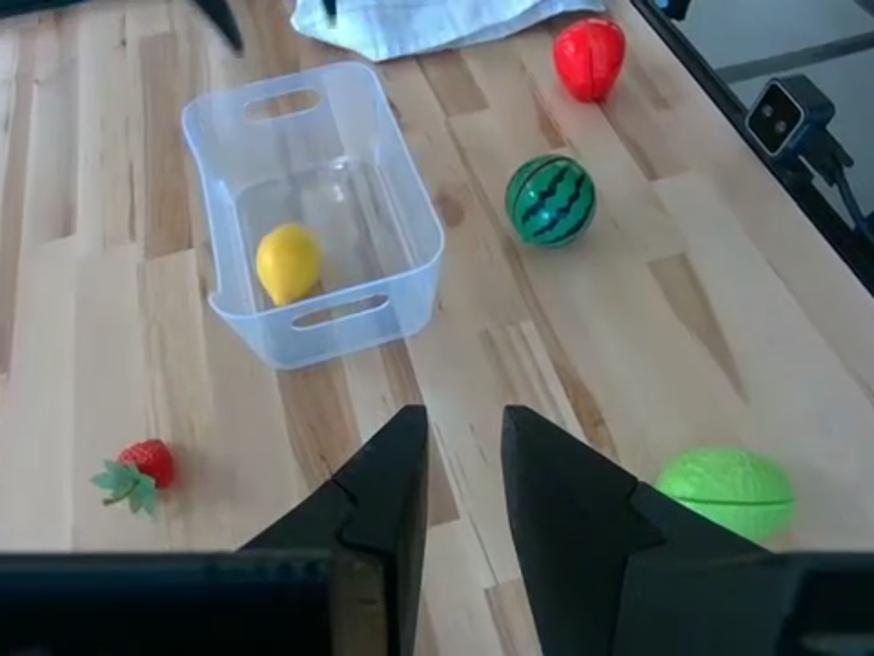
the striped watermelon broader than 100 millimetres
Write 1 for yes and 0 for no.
0
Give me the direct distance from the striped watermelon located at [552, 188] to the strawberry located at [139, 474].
Roughly 310 millimetres.
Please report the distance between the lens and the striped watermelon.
Roughly 394 millimetres.
